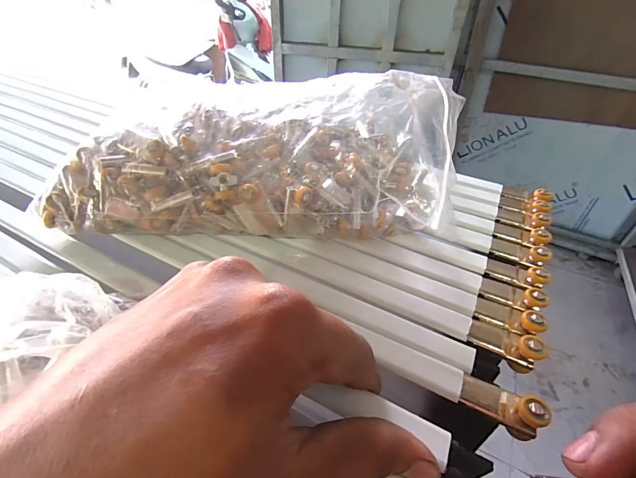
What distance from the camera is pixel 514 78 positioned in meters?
1.355

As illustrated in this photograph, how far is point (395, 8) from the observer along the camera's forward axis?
113.7cm

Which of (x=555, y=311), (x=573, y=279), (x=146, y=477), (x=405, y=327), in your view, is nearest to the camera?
(x=146, y=477)

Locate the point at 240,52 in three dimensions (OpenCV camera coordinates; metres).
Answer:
(-0.401, -0.965, 1.710)

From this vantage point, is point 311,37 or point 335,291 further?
point 311,37

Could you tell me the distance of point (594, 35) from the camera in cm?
119.7

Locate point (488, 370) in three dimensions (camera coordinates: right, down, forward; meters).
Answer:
(0.090, 0.070, 0.175)

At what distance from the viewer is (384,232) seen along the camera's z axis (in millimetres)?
228

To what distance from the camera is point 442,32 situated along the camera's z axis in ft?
3.762

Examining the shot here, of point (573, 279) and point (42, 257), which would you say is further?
point (573, 279)

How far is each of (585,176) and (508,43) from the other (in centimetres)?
68.4

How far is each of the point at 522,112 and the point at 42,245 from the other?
5.701 feet

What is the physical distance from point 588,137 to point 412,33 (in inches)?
34.85

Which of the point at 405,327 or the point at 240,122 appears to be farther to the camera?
the point at 240,122

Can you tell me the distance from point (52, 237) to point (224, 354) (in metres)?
0.213

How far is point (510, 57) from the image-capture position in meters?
1.386

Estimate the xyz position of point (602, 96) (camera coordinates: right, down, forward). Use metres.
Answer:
(1.095, -0.547, 1.271)

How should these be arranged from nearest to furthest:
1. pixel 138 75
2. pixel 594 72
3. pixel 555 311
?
pixel 594 72 → pixel 555 311 → pixel 138 75

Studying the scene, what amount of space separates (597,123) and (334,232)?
5.429ft

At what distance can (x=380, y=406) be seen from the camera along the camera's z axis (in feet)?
0.492

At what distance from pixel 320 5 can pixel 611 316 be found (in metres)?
1.721

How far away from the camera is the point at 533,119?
1455mm

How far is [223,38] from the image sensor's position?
66.00 inches
